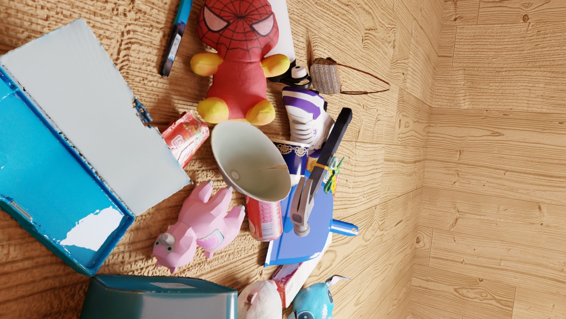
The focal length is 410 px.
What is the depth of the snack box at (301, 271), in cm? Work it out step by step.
Endpoints: (332, 233), (282, 303)
Physical size ≈ 21.9 cm
Size in pixels = √((332 - 282)² + (303 - 233)²) = 86 px
Depth = focal length × physical size / size in pixels = 410 × 21.9 / 86 = 104.4 cm
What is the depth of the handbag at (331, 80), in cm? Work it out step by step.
Endpoints: (313, 61), (388, 90)
Physical size ≈ 18.8 cm
Size in pixels = √((388 - 313)² + (90 - 61)²) = 80 px
Depth = focal length × physical size / size in pixels = 410 × 18.8 / 80 = 96.3 cm
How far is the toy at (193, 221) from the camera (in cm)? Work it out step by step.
Endpoints: (232, 189), (170, 272)
Physical size ≈ 16.0 cm
Size in pixels = √((232 - 170)² + (272 - 189)²) = 104 px
Depth = focal length × physical size / size in pixels = 410 × 16.0 / 104 = 63.1 cm
